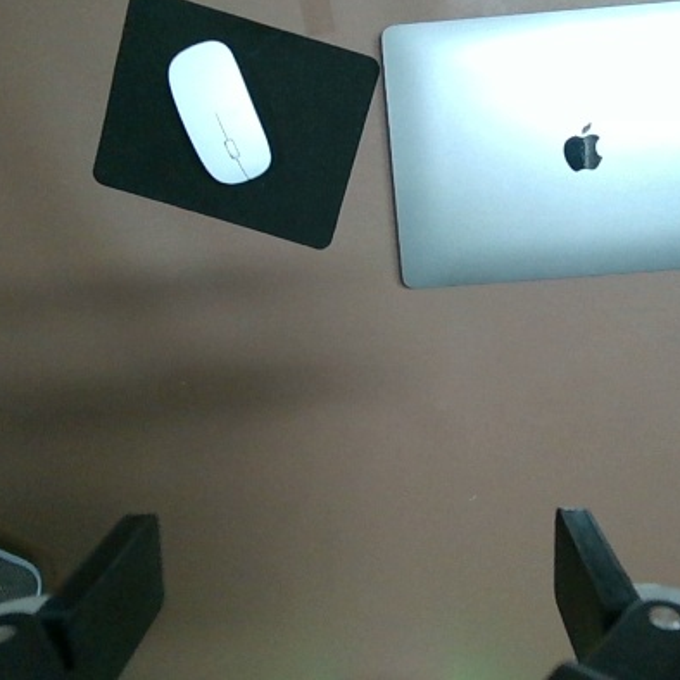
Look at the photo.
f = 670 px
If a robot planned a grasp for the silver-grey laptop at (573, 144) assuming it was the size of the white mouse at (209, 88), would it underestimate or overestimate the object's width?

underestimate

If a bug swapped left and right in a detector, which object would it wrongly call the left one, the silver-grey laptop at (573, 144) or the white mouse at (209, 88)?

the silver-grey laptop

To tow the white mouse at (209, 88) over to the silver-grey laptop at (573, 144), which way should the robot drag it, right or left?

right

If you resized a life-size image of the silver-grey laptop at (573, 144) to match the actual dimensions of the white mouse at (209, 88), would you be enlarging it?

no

